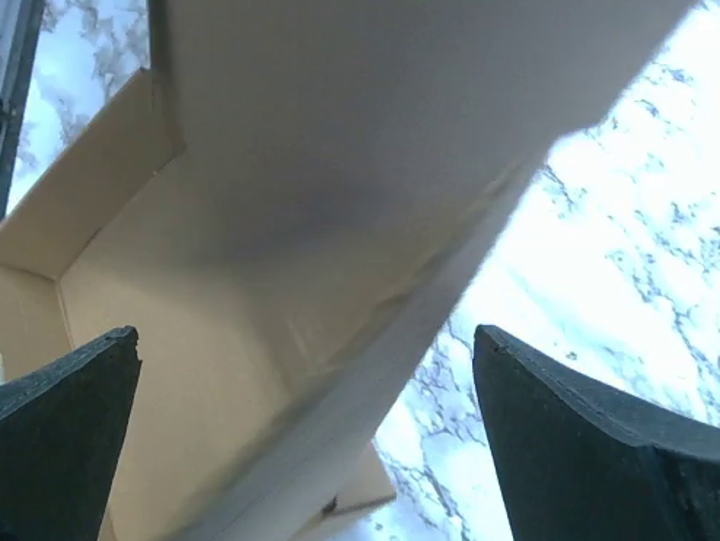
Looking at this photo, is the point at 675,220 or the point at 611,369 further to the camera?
the point at 675,220

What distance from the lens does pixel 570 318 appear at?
1.325ft

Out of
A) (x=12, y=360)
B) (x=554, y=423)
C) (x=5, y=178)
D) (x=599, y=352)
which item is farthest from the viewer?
(x=5, y=178)

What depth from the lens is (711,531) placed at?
0.195 feet

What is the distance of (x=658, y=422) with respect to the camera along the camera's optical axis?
85 mm

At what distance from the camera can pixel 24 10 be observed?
68.4 cm

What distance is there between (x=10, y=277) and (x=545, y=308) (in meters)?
0.371

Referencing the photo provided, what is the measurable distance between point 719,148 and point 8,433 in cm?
54.6

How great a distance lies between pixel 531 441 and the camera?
110 mm

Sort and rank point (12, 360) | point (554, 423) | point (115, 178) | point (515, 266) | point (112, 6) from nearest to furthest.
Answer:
point (554, 423) → point (12, 360) → point (115, 178) → point (515, 266) → point (112, 6)

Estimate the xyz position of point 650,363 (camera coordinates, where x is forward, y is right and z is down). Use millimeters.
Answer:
(382, 189, 61)

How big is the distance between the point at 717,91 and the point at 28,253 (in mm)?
586

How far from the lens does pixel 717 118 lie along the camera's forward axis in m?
0.504

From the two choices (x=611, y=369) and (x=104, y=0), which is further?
(x=104, y=0)

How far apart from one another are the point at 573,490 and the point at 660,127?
0.493m

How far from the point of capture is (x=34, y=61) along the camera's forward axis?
62.1cm

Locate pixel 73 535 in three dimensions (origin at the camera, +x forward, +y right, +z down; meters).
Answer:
(0.108, -0.056, 0.052)

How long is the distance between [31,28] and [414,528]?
2.296 feet

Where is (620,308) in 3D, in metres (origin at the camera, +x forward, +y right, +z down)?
(0.406, 0.180, 0.026)

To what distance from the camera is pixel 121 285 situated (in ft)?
1.198

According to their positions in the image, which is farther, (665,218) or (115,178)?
(665,218)

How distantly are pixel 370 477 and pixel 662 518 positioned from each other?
26.5 centimetres

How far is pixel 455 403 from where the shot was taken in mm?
374
